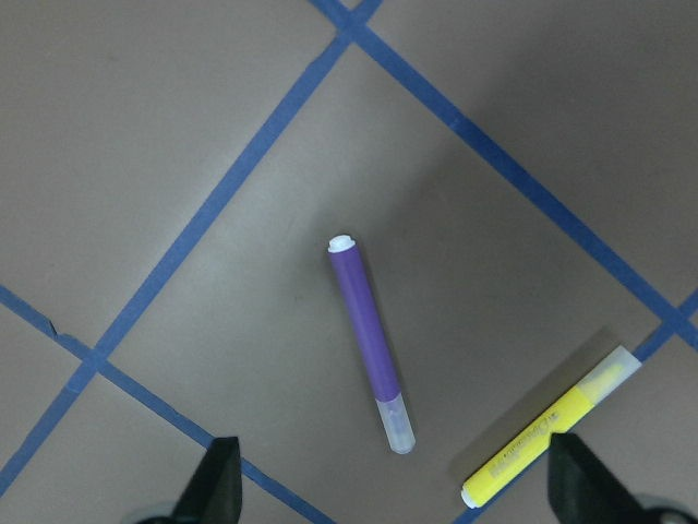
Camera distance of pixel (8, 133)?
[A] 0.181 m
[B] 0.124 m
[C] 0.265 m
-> C
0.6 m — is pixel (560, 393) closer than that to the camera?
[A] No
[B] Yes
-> B
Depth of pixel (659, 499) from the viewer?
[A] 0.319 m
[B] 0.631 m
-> A
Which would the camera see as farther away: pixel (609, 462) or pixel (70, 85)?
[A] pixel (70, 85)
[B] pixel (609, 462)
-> B
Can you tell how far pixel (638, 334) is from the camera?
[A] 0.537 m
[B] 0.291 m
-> B
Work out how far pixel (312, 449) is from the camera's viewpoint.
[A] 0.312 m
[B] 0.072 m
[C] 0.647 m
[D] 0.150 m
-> A
